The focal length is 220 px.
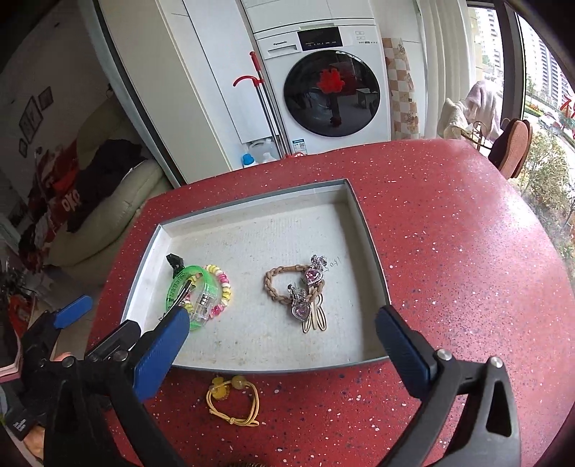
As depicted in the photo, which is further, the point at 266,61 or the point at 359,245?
the point at 266,61

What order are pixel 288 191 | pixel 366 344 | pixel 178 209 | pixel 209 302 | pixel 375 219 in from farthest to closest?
pixel 178 209 → pixel 288 191 → pixel 375 219 → pixel 209 302 → pixel 366 344

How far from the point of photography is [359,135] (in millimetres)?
1072

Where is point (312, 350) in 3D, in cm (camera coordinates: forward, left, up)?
(17.8, -2.7, -9.2)

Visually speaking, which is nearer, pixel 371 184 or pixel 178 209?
pixel 371 184

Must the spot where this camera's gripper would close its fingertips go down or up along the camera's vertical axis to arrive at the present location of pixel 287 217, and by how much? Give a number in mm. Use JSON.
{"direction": "up", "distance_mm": 74}

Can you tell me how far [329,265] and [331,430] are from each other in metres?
0.163

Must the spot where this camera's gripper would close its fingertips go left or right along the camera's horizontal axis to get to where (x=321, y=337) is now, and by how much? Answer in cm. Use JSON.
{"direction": "right", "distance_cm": 3.5}

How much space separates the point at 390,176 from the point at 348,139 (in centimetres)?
96.3

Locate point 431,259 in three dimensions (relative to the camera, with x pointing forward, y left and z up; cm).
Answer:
(19.8, -16.2, -1.5)

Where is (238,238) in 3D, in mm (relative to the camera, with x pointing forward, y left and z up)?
(290, 57, 10)

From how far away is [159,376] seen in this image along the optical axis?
6.8 centimetres

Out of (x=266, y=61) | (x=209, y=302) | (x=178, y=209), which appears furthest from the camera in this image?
(x=266, y=61)

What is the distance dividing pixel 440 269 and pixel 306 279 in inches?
5.76

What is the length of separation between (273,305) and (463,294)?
200 mm

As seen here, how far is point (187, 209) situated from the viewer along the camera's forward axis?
1.279 feet

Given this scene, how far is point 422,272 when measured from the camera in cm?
19.4

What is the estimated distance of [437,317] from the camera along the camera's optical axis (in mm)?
161

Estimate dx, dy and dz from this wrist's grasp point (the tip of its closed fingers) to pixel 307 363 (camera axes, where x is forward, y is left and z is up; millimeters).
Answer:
(42, -21, -66)

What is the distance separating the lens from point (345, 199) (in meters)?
0.279

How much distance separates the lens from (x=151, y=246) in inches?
11.62

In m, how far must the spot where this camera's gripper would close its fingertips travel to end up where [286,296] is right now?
0.084

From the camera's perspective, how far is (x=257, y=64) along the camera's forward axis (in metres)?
0.662

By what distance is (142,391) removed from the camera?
54mm

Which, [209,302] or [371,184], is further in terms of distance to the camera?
[371,184]

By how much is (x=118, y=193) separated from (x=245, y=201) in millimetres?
852

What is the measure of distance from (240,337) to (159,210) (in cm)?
36.3
